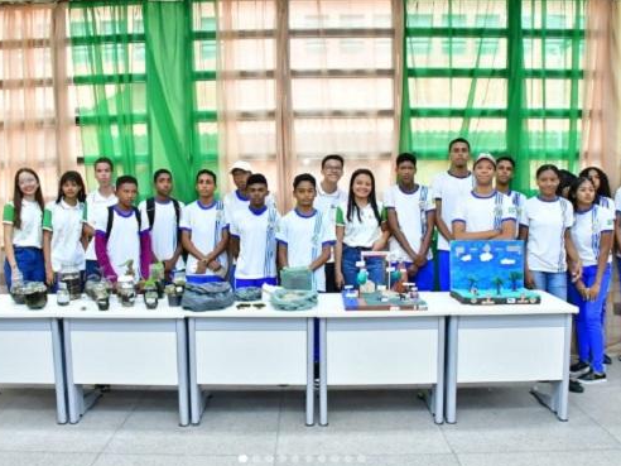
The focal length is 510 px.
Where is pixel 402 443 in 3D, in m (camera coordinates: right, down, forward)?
(0.50, 1.15, 2.79)

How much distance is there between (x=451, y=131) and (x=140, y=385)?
10.1 ft

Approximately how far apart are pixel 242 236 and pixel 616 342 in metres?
3.32

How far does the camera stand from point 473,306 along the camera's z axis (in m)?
2.98

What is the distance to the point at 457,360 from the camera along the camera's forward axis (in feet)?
9.73

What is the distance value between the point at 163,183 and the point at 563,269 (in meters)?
3.00

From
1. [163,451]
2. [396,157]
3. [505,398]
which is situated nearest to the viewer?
[163,451]

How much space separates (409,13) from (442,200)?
1589mm

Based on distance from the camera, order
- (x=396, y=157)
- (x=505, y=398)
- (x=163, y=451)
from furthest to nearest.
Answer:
(x=396, y=157) > (x=505, y=398) > (x=163, y=451)

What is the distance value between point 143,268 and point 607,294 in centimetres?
371

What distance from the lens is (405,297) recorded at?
119 inches

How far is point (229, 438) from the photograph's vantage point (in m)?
2.85

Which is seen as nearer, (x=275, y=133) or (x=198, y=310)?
(x=198, y=310)

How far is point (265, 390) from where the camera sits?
3.51 metres

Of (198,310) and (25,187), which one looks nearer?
(198,310)

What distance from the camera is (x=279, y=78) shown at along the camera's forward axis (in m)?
4.19

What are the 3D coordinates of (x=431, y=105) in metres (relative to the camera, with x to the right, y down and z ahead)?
(1.00, -1.06, 4.21)

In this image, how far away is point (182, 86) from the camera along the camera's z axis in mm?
4141

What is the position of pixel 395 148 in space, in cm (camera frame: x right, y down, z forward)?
(70, -70, 420)

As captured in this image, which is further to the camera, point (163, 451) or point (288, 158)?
point (288, 158)

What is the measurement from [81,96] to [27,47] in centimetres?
62

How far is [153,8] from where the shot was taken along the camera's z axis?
4.10 metres

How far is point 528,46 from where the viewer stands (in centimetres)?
418
